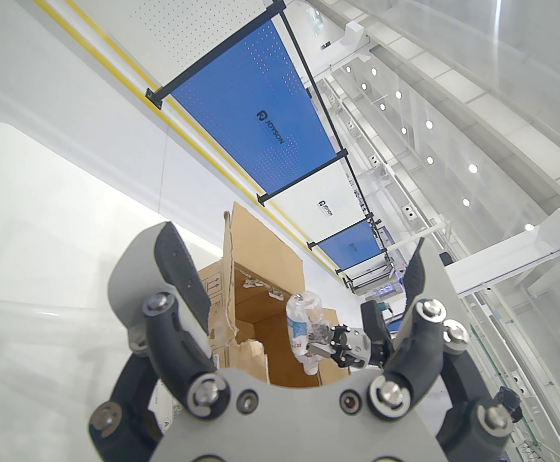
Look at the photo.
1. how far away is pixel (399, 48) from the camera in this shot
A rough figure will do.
Roughly 680 cm.
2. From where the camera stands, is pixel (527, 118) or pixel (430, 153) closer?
That's pixel (527, 118).
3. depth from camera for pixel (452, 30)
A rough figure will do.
Somewhere near 541 cm.
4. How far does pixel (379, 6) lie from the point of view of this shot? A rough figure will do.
The camera is 672 cm from pixel (379, 6).
